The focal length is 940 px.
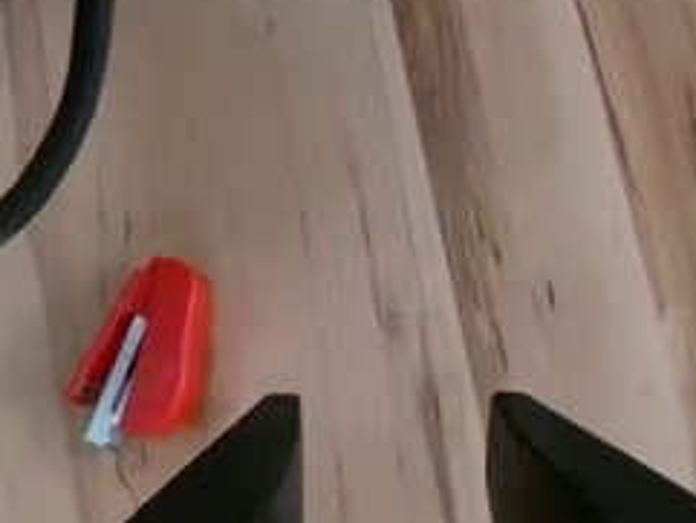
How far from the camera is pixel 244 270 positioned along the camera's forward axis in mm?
223

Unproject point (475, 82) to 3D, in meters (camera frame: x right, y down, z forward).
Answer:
(0.031, -0.044, 0.230)

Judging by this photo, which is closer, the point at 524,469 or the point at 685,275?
the point at 524,469

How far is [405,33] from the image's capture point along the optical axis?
0.23 m

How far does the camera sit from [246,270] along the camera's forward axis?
0.731 feet

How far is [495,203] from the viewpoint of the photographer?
223 mm

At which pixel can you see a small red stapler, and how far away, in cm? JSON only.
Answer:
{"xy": [145, 351], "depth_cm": 20.4}

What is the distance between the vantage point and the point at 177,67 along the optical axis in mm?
234

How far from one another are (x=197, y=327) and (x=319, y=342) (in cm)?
2.9

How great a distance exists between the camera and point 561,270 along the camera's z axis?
0.22 meters

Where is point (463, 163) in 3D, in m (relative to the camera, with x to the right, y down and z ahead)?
(0.027, -0.024, 0.225)

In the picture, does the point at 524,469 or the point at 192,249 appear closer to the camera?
the point at 524,469

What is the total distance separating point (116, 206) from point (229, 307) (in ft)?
0.12

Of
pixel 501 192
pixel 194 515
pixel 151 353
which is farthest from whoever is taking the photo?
pixel 501 192

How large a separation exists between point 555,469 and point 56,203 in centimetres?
17.4

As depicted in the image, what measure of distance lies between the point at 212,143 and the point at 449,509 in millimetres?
104

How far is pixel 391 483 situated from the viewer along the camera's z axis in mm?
211

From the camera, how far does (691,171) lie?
0.22 meters
